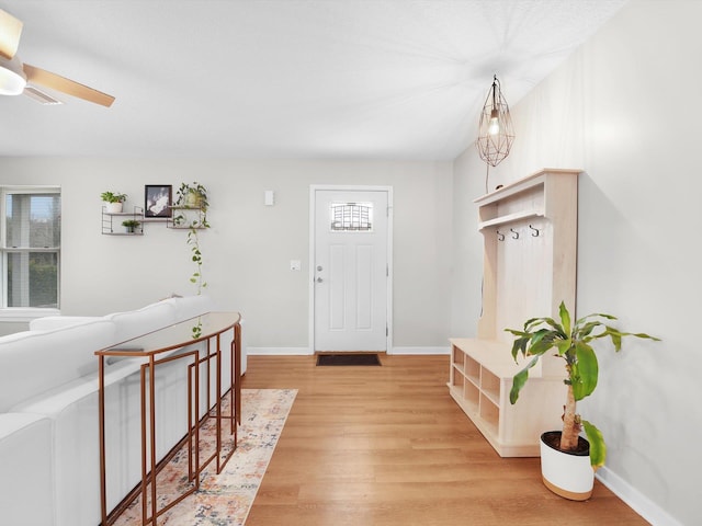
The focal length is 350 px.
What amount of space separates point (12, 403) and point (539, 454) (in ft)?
8.35

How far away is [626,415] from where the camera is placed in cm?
170

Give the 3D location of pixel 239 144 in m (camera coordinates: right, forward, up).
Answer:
(-1.19, 3.70, 1.27)

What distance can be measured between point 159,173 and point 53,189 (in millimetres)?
1370

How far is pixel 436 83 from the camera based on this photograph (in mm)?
2412

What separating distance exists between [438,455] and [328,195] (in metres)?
3.04

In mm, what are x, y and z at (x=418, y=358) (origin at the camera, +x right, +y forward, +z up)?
(797, 4094, -1134)

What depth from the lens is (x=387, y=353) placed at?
4273mm

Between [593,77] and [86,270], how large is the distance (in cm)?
521

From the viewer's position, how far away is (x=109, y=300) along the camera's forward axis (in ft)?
13.8

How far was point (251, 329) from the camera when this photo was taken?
4266mm

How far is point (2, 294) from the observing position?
424cm

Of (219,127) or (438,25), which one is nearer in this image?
(438,25)

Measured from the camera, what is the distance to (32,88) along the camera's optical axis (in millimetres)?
1874

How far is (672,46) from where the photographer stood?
58.2 inches

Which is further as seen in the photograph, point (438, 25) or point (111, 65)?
point (111, 65)

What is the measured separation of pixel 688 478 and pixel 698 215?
1059 millimetres

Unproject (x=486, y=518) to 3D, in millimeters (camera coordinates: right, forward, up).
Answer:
(619, 1582, -1170)

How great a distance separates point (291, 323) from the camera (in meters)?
4.25

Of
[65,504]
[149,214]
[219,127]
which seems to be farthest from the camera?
[149,214]

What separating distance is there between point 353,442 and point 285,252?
252cm

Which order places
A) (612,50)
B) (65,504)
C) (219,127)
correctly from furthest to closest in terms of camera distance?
1. (219,127)
2. (612,50)
3. (65,504)

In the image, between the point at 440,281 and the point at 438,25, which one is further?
the point at 440,281
